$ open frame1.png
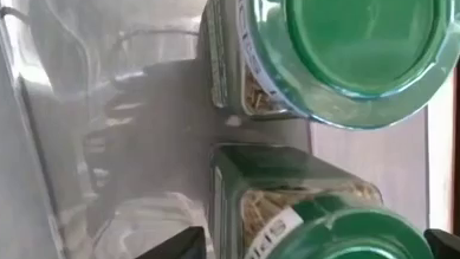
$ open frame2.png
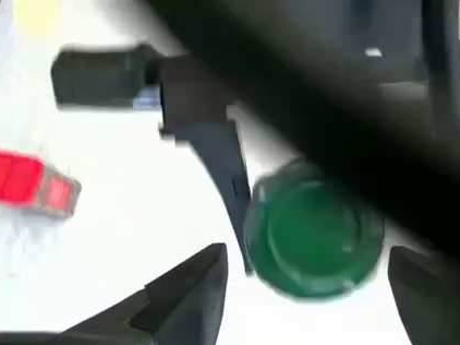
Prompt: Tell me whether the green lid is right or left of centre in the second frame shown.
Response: right

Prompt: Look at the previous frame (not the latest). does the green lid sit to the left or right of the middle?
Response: right

